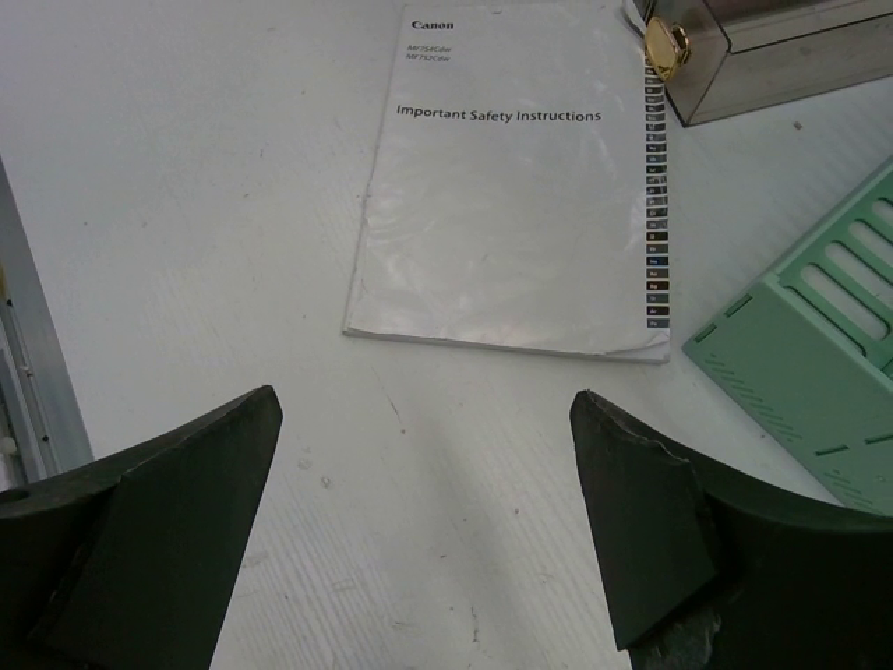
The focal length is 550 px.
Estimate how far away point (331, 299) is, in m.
0.32
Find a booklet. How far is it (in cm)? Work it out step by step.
Location: (512, 233)
Endpoints: (375, 162), (666, 185)
Size in pixels = sqrt((666 - 375)^2 + (185 - 162)^2) = 292 px
Physical size ≈ 18.1 cm
Distance = focal length * physical size / size in pixels = 550 * 18.1 / 292 = 34.1 cm
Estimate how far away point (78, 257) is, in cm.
33.5
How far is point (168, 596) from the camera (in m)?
0.09
